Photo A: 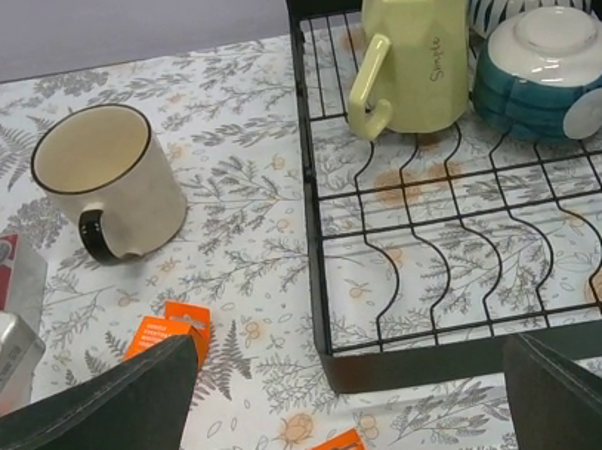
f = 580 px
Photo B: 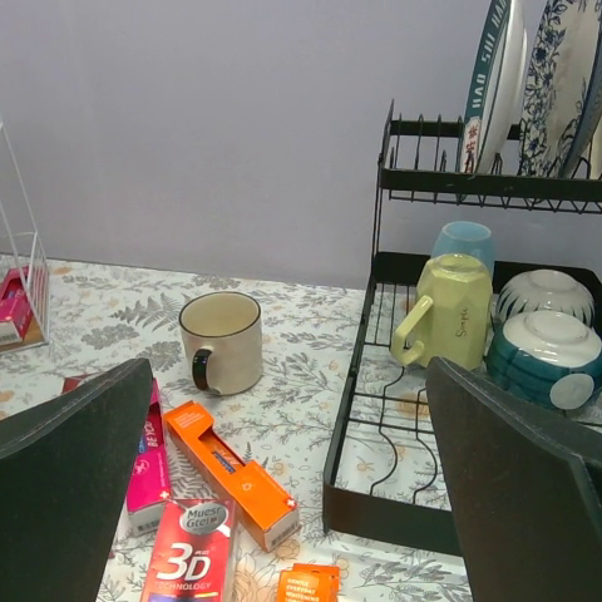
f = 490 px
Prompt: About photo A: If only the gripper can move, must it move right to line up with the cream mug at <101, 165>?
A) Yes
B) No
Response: B) No

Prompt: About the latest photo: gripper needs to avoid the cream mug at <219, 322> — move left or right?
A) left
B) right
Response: B) right

